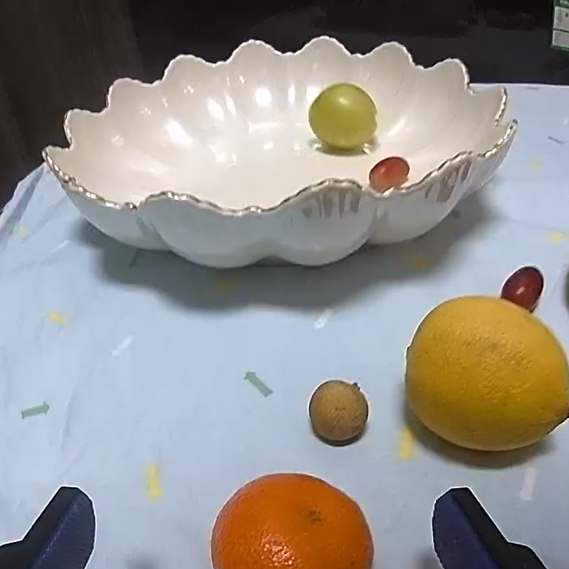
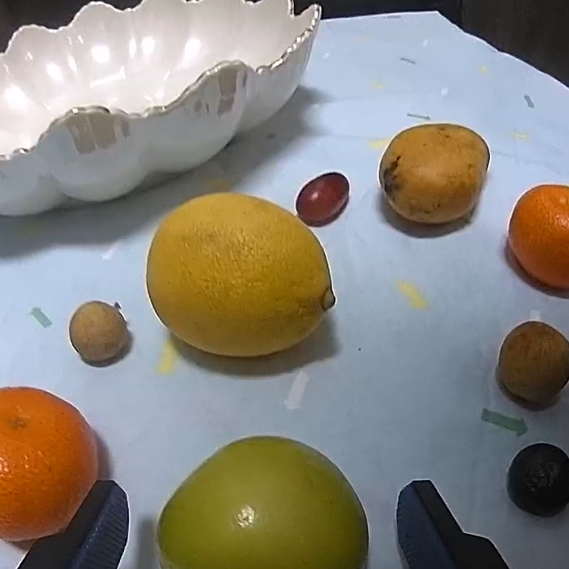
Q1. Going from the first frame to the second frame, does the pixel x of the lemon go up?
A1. no

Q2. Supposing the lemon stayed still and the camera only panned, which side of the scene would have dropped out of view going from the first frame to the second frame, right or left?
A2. left

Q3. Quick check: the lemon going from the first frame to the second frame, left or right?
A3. left

